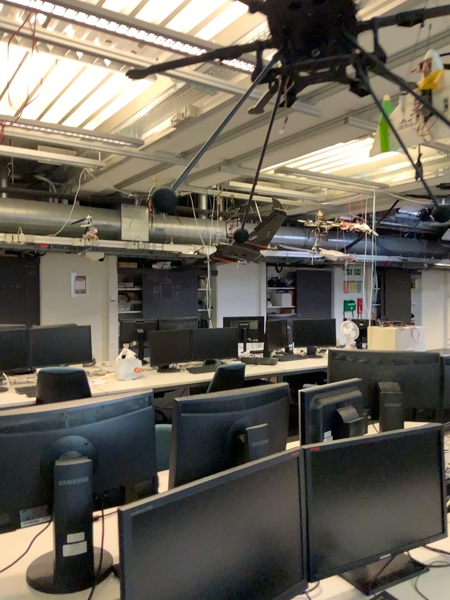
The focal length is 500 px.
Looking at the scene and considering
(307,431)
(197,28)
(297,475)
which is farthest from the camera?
(197,28)

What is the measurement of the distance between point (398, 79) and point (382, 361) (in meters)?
1.65

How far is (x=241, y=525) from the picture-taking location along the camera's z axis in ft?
3.93

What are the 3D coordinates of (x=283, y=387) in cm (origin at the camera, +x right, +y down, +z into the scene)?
(23, 36, 203)

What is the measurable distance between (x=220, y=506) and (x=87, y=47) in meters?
2.29

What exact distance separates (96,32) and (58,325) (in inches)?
116

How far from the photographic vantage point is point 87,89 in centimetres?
393

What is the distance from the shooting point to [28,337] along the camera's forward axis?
4430 mm

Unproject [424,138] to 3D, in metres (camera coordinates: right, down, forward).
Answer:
(0.60, -0.48, 1.51)

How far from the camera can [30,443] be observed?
4.75 ft

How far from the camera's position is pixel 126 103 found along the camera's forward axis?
4066mm

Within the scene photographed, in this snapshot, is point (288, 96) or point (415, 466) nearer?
point (288, 96)

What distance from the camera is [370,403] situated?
2.39 m

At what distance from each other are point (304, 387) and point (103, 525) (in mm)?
917

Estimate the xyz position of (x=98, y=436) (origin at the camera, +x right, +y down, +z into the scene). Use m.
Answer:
(-0.39, 0.42, 1.53)

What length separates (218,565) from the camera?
114cm

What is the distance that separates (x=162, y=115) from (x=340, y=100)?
62.4 inches

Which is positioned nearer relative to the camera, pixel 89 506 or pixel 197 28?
pixel 89 506

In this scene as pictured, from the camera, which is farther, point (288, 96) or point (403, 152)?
point (403, 152)

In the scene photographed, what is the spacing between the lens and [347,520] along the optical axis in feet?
4.69

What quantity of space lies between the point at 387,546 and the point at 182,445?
0.71 m

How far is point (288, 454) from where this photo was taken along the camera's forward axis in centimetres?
134

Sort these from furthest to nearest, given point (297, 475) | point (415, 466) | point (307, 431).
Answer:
point (307, 431)
point (415, 466)
point (297, 475)
